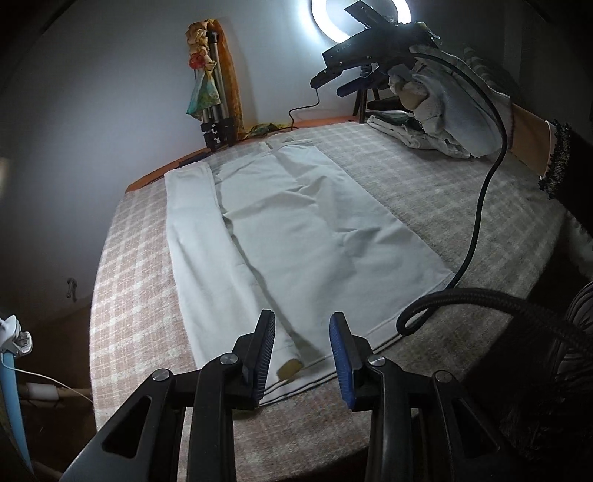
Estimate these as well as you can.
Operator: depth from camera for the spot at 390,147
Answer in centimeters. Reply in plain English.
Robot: The depth of the spot at 390,147 is 42.5 cm.
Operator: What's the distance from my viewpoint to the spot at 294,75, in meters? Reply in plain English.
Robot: Looking through the camera, the spot at 294,75 is about 0.452 m away.
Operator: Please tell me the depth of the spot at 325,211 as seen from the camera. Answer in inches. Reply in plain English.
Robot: The spot at 325,211 has a depth from the camera of 11.3 in.
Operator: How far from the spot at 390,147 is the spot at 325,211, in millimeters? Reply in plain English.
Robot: The Euclidean distance from the spot at 325,211 to the spot at 390,147 measures 280 mm.
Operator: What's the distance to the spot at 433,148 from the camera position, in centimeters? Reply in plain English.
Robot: The estimated depth of the spot at 433,148 from the camera is 41.6 cm.
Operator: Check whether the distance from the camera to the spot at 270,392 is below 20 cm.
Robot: yep
